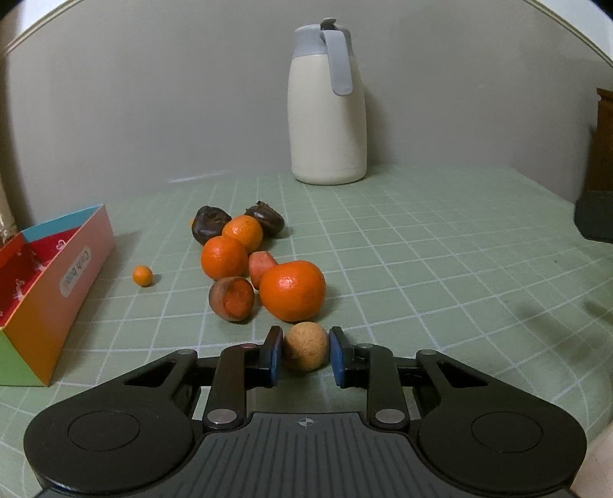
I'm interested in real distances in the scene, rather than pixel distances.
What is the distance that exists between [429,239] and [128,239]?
367 millimetres

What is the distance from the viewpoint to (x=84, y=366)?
0.151m

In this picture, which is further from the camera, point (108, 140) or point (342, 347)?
point (108, 140)

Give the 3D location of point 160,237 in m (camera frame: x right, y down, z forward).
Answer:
(-0.179, -0.034, 0.322)

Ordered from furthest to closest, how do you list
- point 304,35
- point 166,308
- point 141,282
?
point 304,35 → point 141,282 → point 166,308

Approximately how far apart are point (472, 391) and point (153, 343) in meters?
0.188

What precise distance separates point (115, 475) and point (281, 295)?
0.456 ft

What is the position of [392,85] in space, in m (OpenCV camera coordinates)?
(0.173, -0.355, 0.468)

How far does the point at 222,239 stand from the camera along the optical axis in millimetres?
225

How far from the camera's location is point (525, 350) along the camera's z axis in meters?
0.140

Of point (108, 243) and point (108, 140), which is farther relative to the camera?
point (108, 140)

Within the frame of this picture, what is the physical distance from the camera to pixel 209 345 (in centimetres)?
17.3

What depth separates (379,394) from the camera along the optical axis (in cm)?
7.0

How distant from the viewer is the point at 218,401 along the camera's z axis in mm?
67

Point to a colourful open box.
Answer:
(58,291)

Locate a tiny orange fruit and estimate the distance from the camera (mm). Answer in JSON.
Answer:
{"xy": [143, 275], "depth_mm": 227}

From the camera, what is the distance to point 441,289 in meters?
0.206

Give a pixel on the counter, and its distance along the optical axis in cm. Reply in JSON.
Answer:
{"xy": [422, 268], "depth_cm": 23.1}

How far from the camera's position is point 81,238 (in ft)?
0.755

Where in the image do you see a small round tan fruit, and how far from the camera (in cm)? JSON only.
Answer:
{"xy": [305, 346], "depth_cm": 13.7}

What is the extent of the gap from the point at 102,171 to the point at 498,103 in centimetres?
91.8
